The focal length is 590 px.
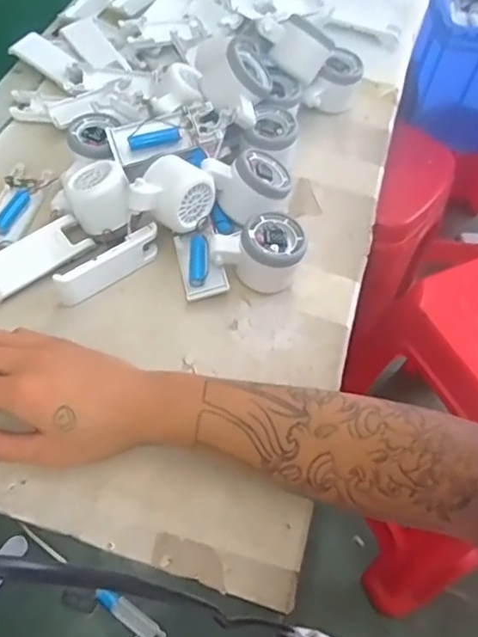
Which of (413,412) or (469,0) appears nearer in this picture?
(413,412)

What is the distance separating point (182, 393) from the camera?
423 millimetres

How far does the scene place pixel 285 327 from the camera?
0.530 meters

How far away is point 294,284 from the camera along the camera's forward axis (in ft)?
1.850

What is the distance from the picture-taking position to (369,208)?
629mm

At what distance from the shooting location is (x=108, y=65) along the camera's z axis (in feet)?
2.256

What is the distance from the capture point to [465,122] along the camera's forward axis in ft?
3.530

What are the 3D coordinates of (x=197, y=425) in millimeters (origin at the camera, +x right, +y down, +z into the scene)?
(-30, 75, 413)

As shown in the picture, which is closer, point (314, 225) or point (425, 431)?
point (425, 431)

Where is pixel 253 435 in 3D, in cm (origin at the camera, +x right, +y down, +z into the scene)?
(0.9, 8.2, 41.2)

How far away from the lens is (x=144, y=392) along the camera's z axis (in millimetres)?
422

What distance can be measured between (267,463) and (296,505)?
5.1cm

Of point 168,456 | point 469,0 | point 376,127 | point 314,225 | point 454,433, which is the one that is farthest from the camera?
point 469,0

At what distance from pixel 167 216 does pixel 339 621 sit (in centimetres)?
87.2

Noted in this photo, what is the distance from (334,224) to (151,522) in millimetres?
347

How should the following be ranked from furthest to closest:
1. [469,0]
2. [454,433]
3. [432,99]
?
[469,0]
[432,99]
[454,433]

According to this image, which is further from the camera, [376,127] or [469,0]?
[469,0]

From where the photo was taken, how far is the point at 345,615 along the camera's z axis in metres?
1.075

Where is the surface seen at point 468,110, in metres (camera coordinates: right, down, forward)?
(0.406, -0.368, 1.067)

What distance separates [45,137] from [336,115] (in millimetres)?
334

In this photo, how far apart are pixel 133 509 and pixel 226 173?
0.309m

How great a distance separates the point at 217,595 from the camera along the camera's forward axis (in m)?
0.400

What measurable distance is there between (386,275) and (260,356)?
550mm
